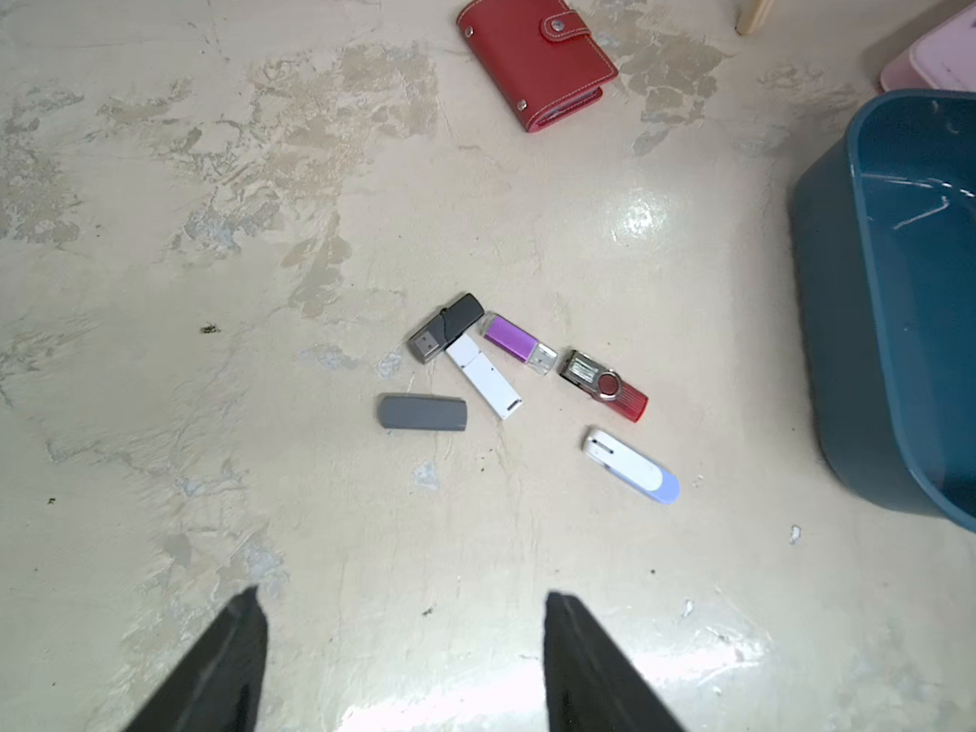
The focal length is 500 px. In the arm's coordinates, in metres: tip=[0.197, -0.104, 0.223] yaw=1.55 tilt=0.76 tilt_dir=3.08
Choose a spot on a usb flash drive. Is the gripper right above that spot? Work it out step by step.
Usb flash drive: at (603, 447)
Spot straight below the gripper: (404, 538)
Offset right in the picture ≈ 0.123 m
Offset up in the picture ≈ 0.049 m
Picture right, in the arm's axes = (cos(yaw), sin(yaw)) = (cos(1.55), sin(1.55)) = (0.021, 1.000)
Picture up, in the arm's axes = (-sin(yaw), cos(yaw)) = (-1.000, 0.021)
Move = offset right × picture right + offset up × picture up = 0.123 × (0.021, 1.000) + 0.049 × (-1.000, 0.021) = (-0.046, 0.124) m
New position = tip + move = (0.197, -0.104) + (-0.046, 0.124) = (0.151, 0.020) m
Length of the move = √((-0.046)² + 0.124²) = 0.132 m
Lined up (within 0.02 m)? 0.132 ≥ 0.02, so no
